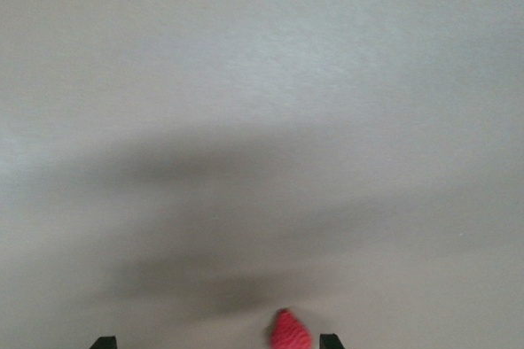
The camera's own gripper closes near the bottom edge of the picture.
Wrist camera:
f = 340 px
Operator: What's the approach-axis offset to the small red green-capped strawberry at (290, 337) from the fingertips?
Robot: Approximately 7.7 centimeters.
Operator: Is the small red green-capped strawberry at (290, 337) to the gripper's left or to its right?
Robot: Right.
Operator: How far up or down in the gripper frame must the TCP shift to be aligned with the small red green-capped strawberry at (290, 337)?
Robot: Down by 3.8 centimeters.
